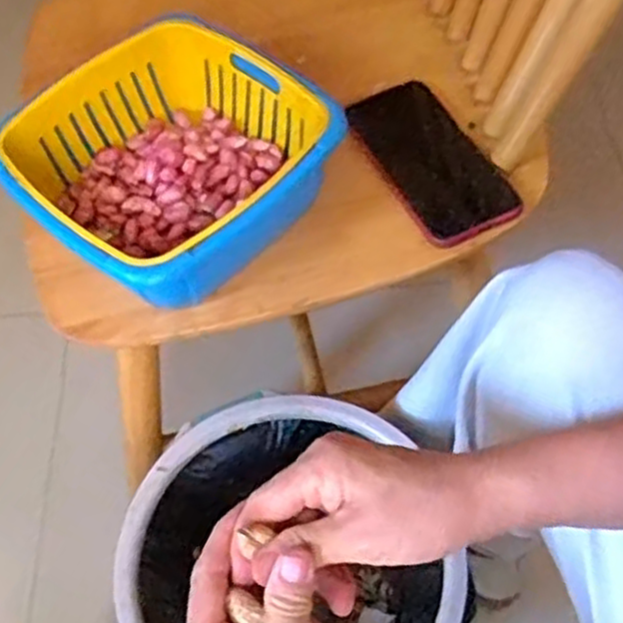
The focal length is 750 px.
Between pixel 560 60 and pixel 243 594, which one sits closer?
pixel 243 594

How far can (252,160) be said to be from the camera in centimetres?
56.6

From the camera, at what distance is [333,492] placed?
36.1 cm

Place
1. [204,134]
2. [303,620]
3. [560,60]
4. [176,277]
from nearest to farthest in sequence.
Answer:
1. [303,620]
2. [176,277]
3. [560,60]
4. [204,134]

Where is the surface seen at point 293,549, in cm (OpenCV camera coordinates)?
(-0.9, 11.3, 35.2)

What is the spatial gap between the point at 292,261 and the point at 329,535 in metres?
0.254

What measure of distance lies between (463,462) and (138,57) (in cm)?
40.7

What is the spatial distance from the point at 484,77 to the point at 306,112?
0.612ft

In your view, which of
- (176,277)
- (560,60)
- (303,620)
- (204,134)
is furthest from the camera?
(204,134)

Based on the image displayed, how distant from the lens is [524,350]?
17.22 inches

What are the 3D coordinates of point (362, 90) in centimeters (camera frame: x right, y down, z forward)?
(4.7, -20.0, 67.9)

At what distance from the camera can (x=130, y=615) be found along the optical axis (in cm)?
55.3

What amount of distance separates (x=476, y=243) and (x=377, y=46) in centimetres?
24.7

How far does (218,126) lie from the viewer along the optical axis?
1.945 ft

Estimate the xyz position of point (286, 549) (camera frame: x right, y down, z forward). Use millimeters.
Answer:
(-12, 114, 354)

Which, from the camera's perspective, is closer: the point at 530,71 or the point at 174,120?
the point at 530,71

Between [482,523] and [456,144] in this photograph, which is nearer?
[482,523]

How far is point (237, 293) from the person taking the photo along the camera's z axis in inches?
21.24

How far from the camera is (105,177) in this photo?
57.5 centimetres

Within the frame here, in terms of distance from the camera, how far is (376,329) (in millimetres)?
967

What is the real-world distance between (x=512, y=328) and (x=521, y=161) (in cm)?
19.4

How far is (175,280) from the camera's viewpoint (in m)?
0.473

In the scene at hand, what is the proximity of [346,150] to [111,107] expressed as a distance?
0.188 m
